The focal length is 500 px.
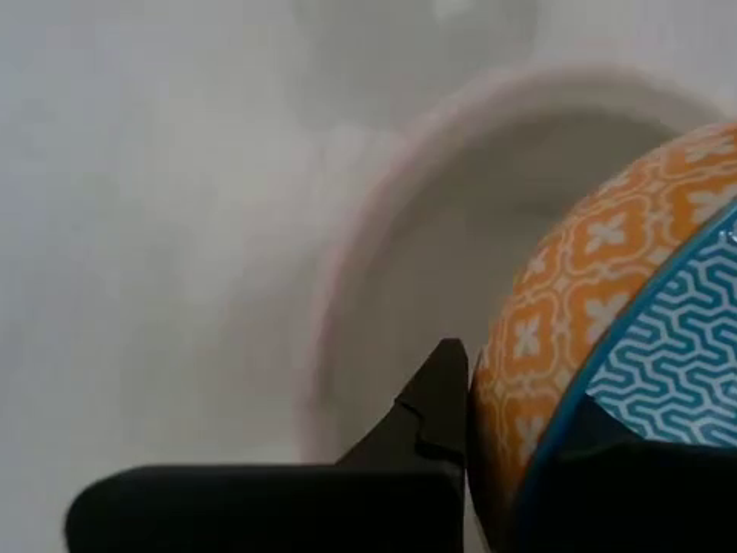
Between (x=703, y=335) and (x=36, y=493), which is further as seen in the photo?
(x=36, y=493)

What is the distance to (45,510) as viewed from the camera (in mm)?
194

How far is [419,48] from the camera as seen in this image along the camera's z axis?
0.861 ft

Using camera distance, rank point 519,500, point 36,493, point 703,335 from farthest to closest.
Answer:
point 36,493, point 703,335, point 519,500

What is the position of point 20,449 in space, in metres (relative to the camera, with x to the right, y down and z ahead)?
(-0.127, 0.063, 0.194)

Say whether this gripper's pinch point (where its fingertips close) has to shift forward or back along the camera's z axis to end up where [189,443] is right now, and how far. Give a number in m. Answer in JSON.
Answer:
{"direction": "forward", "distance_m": 0.102}

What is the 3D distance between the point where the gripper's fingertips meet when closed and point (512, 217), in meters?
0.136

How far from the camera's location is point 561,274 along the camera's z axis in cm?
7.1

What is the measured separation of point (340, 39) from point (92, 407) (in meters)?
0.199

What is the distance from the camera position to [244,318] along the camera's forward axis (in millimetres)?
222

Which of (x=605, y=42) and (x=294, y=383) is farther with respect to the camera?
(x=605, y=42)

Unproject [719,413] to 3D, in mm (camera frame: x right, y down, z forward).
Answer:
(86, 34, 114)

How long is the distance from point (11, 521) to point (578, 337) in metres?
0.216

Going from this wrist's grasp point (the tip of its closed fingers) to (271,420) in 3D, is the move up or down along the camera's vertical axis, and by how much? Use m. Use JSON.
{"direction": "down", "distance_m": 0.043}

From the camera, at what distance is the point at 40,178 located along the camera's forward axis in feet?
0.674

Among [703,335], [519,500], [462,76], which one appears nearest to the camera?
[519,500]

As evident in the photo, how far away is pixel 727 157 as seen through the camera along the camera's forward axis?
0.065 metres

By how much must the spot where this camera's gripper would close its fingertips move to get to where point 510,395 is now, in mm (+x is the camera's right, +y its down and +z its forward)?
(0, -2, -37)

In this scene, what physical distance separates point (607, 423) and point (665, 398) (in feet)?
0.202

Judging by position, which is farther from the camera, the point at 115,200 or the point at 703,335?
the point at 115,200

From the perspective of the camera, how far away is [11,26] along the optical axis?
0.209m

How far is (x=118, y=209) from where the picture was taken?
0.212m

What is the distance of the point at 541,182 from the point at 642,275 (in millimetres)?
171

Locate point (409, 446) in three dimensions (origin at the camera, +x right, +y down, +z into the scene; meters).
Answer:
(0.005, 0.021, 0.062)

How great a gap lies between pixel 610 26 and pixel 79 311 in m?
0.332

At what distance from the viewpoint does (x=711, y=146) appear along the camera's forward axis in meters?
0.070

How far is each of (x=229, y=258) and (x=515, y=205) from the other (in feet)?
0.426
